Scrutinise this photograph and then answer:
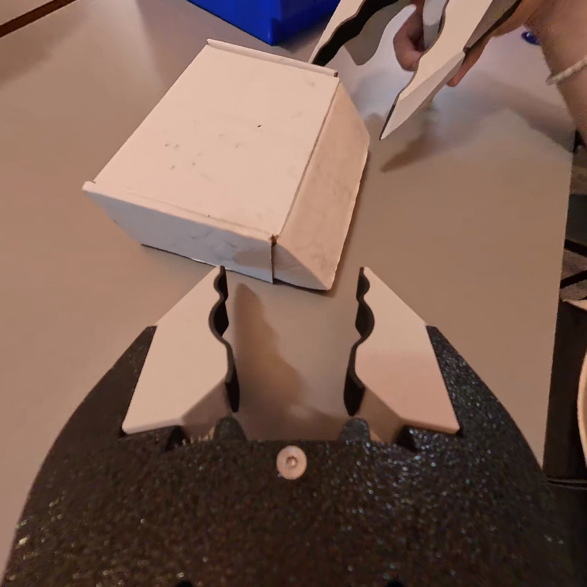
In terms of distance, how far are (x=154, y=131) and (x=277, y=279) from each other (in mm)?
117

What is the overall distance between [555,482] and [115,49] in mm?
565

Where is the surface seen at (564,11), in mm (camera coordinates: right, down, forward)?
(212, -221, 193)

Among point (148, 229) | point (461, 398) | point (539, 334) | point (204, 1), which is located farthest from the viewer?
point (204, 1)

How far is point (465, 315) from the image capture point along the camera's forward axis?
0.174m

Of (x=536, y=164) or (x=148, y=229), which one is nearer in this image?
(x=148, y=229)

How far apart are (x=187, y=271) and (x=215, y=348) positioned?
4.35 inches

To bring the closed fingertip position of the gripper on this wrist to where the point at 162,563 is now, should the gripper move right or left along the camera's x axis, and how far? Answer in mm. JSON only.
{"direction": "left", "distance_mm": 20}

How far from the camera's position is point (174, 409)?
0.063 meters

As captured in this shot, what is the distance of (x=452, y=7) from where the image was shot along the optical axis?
161 millimetres

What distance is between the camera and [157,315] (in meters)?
0.161

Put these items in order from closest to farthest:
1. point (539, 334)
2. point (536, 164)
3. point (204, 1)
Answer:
point (539, 334) → point (536, 164) → point (204, 1)

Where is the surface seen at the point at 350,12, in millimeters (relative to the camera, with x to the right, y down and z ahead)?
(42, -208, 182)

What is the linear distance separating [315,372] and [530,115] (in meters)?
0.360

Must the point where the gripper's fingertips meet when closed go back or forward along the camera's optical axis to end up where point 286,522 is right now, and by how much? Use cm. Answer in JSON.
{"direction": "back", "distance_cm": 11.0}

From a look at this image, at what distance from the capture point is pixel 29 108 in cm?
22.4

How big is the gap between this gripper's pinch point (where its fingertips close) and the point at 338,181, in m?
0.075

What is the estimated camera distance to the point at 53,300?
0.524 feet

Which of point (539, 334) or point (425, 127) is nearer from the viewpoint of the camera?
point (539, 334)

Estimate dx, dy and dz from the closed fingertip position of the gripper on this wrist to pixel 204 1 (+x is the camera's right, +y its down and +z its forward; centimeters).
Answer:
(-10.7, -33.8, 14.4)

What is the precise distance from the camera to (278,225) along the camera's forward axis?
12.8cm

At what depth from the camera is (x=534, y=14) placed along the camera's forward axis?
204mm

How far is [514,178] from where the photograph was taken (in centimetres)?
22.8

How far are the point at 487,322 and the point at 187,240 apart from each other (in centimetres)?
20.8

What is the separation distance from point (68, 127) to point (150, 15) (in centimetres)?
20.2

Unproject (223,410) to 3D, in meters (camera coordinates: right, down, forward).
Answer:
(-0.020, 0.034, 0.071)
